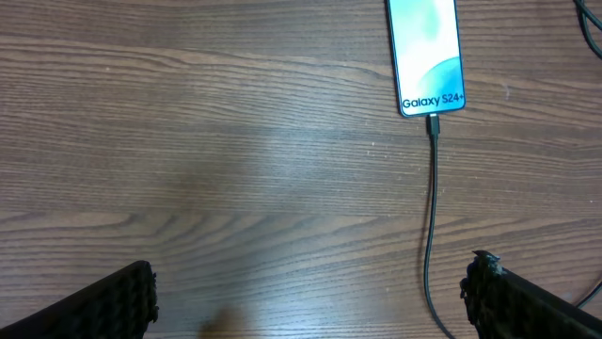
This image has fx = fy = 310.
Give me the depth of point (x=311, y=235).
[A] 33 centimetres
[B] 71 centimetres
A
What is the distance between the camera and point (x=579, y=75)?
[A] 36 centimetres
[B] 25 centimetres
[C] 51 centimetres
A
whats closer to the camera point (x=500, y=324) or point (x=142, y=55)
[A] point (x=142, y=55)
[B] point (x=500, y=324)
B
